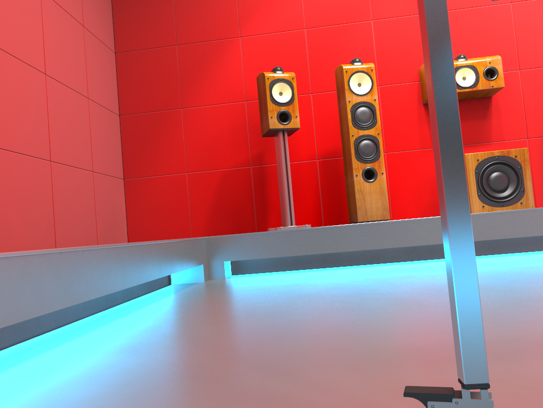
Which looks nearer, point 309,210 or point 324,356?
point 324,356

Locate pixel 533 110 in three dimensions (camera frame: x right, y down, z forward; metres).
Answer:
(1.88, -0.67, 3.36)

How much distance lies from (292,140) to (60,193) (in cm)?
165

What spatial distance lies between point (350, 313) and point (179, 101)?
8.92 feet

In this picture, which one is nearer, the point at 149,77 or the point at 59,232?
the point at 59,232

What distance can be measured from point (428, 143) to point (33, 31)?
265cm

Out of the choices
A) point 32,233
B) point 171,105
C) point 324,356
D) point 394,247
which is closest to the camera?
point 324,356

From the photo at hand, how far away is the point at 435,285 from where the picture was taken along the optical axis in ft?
5.72

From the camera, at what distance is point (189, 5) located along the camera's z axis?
12.0 ft

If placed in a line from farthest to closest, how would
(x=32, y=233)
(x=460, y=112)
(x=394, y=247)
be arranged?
(x=460, y=112) > (x=394, y=247) > (x=32, y=233)

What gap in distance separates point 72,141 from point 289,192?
139cm

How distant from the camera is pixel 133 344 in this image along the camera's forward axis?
1.17 metres

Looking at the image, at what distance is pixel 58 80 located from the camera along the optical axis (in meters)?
2.81

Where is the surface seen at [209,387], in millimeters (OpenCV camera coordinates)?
(-103, 304, 780)

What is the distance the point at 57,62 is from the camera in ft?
9.24

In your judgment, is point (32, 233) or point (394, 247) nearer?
point (32, 233)

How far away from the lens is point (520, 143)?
3.36m

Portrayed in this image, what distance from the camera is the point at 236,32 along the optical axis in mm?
3612

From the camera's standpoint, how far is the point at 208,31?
11.9 feet

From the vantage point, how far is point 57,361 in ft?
3.47

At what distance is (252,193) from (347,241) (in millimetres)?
1084

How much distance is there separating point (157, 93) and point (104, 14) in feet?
2.30

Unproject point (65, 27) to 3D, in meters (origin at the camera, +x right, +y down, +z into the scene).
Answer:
(-1.30, -1.11, 2.96)
